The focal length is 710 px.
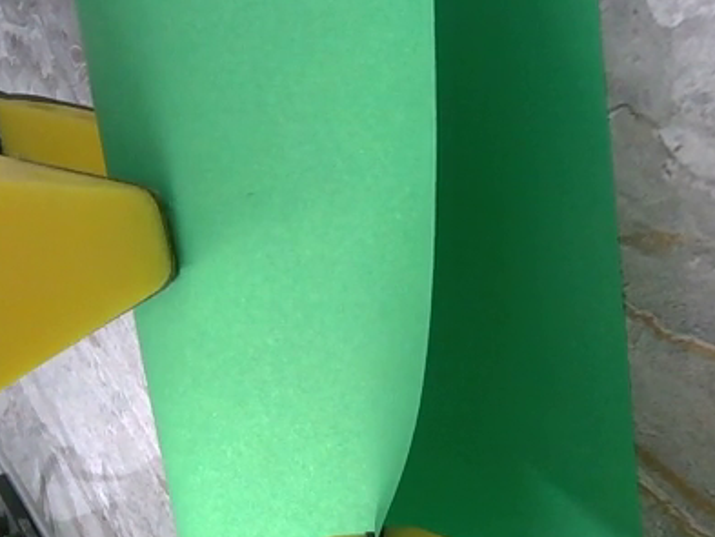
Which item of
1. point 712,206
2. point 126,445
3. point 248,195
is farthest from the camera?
point 126,445

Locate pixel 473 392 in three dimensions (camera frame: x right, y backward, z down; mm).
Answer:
(15, -90, 16)

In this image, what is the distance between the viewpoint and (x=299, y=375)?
0.325 ft

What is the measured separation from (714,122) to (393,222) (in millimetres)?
37

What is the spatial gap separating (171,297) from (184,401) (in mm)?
18

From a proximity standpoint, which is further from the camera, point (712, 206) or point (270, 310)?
point (270, 310)

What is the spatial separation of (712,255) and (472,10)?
3.9cm

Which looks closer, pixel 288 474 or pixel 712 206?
pixel 712 206

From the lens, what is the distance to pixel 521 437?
9.2 centimetres

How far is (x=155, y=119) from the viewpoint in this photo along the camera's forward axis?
11.1 cm

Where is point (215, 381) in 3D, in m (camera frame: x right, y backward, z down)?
(-0.022, -0.112, 0.018)

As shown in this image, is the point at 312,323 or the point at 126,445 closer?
the point at 312,323

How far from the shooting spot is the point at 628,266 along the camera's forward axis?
3.50 inches

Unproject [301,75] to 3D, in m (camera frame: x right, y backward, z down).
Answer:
(-0.007, -0.090, -0.024)

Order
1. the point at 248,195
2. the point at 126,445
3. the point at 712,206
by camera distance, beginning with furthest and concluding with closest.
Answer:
the point at 126,445
the point at 248,195
the point at 712,206

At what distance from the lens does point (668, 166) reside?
8.3 cm

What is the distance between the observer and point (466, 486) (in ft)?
0.30

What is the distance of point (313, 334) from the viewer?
3.78 inches

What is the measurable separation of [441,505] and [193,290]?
50mm

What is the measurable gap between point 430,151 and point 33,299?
0.184ft

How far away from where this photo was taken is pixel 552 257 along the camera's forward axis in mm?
88

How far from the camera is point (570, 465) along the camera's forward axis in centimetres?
9.2
